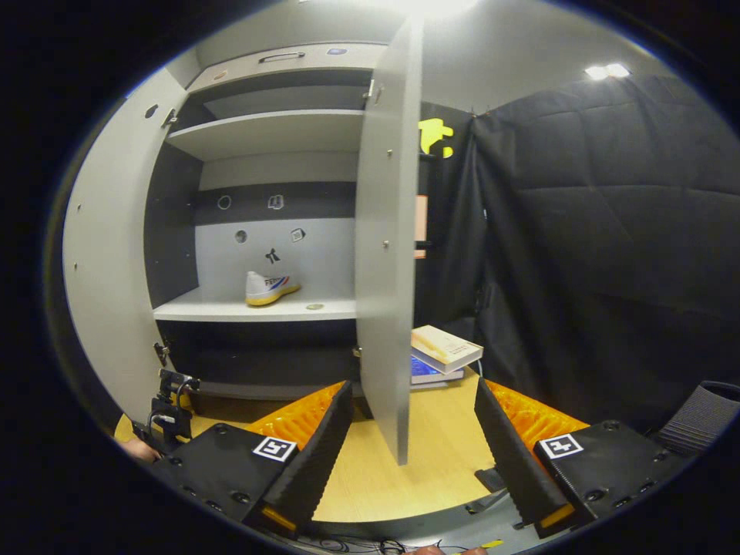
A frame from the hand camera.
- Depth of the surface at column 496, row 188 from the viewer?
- Depth: 88.7 centimeters.
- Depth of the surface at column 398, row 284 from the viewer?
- Depth: 18.4 centimeters.
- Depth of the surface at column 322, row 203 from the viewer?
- Depth: 66.7 centimeters.
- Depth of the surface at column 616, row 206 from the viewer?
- Depth: 40.1 centimeters.
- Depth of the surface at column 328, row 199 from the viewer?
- Depth: 66.7 centimeters.
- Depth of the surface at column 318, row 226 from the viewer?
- Depth: 67.9 centimeters.
